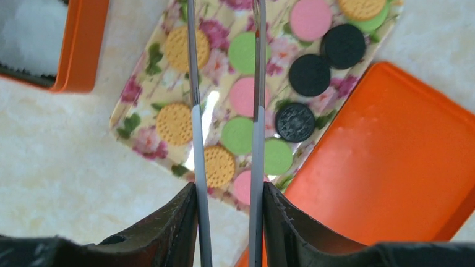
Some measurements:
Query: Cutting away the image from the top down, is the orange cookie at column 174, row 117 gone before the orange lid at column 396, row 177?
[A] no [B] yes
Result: B
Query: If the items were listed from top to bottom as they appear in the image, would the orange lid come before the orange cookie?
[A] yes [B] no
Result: B
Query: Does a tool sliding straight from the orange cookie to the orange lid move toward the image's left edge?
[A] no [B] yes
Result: A
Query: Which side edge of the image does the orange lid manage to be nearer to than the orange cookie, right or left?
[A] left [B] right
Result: B
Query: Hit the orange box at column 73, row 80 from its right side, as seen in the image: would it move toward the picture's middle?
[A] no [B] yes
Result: A
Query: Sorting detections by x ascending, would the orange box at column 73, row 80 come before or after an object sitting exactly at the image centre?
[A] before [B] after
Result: A
